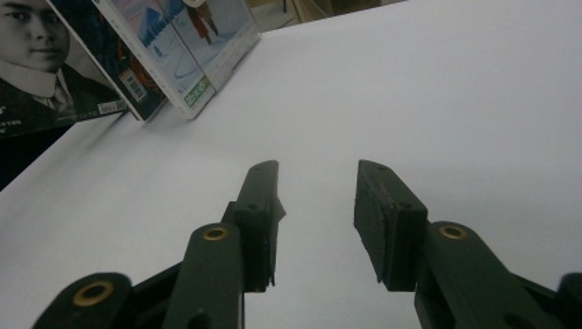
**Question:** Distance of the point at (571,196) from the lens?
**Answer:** 152 millimeters from the camera.

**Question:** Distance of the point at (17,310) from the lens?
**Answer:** 259 millimeters from the camera.

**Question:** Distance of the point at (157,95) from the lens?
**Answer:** 401 millimeters from the camera.

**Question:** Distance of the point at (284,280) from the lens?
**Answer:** 182 millimeters from the camera.

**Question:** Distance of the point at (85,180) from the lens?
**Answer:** 367 millimeters from the camera.

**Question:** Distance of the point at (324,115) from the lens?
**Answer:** 271 millimeters from the camera.

